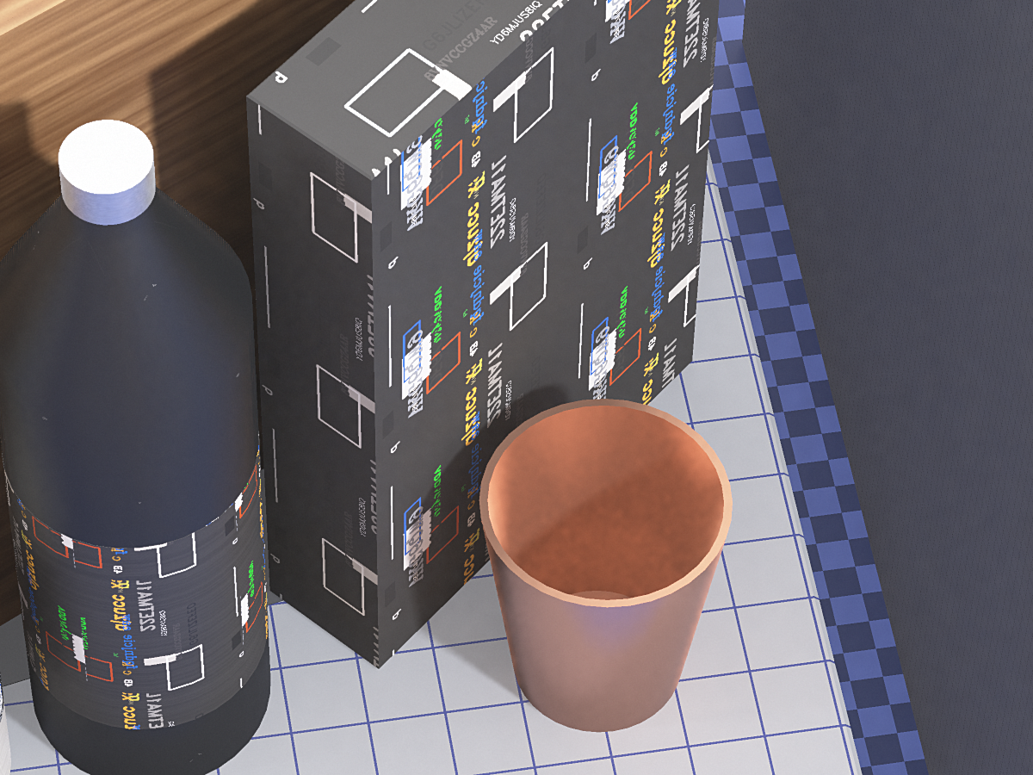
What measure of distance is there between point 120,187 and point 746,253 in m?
1.358

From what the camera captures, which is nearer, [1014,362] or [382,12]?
[382,12]

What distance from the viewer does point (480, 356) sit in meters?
1.698

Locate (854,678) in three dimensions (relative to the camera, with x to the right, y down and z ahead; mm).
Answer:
(188, 161, 2678)

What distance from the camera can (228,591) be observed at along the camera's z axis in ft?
5.493

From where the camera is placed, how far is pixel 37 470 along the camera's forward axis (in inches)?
63.26

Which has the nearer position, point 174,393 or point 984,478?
point 174,393

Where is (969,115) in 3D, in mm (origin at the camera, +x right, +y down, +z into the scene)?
(218, -131, 2319)

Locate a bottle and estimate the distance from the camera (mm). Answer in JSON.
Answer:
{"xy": [133, 470], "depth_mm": 1590}

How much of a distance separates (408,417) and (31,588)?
144mm

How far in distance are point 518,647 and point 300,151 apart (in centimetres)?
25.5

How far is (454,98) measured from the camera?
5.140 feet

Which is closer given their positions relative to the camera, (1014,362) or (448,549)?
(448,549)

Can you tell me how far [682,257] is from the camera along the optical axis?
1.800 m

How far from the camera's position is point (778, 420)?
109.47 inches

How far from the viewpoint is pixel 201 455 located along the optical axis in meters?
1.599

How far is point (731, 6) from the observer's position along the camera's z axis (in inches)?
116.69

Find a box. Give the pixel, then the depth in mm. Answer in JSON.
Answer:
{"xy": [460, 269], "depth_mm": 1642}

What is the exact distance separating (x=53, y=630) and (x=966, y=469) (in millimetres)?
844
